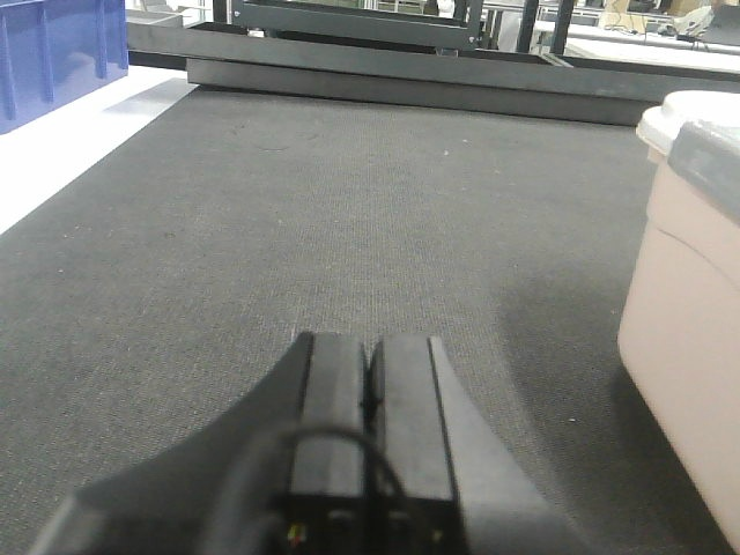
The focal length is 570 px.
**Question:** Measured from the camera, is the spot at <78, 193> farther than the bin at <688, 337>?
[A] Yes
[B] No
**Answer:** A

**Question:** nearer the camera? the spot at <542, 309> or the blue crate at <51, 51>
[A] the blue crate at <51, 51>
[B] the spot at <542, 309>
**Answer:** B

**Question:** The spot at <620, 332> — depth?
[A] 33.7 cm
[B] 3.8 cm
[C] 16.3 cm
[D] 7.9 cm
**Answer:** A

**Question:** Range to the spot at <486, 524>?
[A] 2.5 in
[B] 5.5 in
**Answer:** A

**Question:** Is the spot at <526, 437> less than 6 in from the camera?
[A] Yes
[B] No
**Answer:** B

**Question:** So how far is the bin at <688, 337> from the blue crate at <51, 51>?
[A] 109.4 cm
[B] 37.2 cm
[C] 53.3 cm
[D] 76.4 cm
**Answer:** D

